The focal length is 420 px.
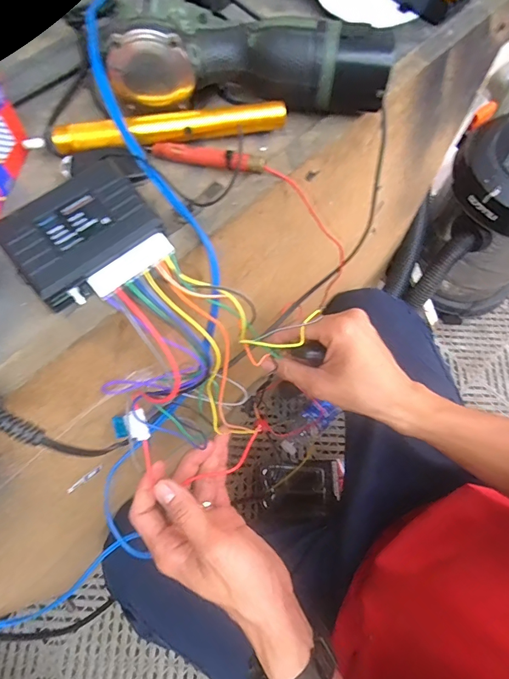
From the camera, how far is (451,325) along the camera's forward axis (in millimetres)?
1000

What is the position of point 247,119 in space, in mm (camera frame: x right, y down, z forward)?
(-5, -158, 302)

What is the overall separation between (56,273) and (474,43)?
434 mm

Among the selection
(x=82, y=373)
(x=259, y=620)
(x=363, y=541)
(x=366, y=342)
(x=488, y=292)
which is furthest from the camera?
(x=488, y=292)

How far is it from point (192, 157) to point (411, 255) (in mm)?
661

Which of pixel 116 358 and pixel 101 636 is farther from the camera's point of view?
pixel 101 636

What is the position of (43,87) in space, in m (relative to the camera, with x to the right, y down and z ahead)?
(-0.172, -0.205, 0.340)

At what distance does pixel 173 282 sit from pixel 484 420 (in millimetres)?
313

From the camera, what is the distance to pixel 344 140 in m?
0.330

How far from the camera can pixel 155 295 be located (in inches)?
10.21

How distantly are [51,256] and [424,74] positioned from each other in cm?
34.0

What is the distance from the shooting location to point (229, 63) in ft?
0.958

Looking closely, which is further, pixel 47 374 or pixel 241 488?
pixel 241 488

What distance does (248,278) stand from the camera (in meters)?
0.369

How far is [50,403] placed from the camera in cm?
27.2

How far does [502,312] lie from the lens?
1.026m

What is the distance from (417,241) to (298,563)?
0.625 metres

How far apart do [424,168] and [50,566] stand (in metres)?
0.740

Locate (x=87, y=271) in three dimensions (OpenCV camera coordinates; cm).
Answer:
(-9.9, -4.0, 24.9)

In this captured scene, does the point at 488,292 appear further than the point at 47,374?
Yes

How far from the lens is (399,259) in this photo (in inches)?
33.79

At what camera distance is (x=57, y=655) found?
0.730 m

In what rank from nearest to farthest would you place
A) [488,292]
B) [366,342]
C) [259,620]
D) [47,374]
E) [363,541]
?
[47,374]
[259,620]
[366,342]
[363,541]
[488,292]
